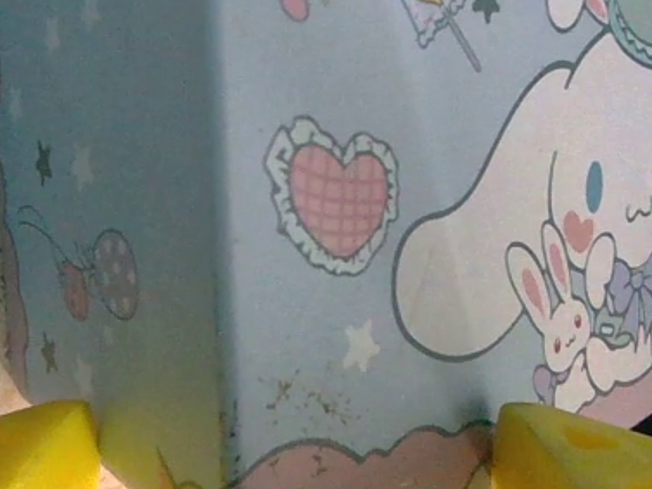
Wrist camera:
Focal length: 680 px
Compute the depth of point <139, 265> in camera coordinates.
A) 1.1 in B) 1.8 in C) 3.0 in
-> C)
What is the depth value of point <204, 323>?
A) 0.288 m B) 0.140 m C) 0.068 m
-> C)
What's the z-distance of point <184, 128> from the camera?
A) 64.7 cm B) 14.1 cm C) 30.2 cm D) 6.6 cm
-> D)
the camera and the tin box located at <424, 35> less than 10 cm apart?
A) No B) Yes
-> B)
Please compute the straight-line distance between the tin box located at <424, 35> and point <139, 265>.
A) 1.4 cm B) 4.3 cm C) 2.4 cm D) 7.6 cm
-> B)
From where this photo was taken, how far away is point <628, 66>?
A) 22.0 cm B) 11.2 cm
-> B)
